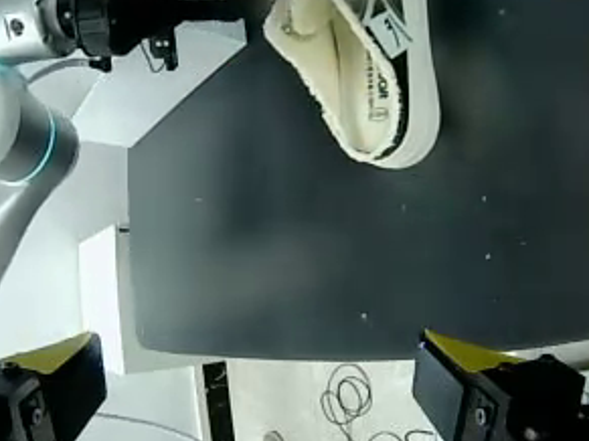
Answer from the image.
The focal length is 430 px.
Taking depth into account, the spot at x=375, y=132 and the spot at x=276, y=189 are 16 cm apart.
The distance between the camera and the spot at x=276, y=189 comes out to 46 cm.
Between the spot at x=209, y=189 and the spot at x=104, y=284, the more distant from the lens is the spot at x=104, y=284.
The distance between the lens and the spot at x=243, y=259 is 49 cm.
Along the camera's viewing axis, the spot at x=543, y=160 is 26 cm out.
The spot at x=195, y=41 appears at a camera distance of 48 cm.
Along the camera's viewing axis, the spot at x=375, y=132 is 32 cm out.
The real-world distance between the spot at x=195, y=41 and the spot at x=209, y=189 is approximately 19 cm.
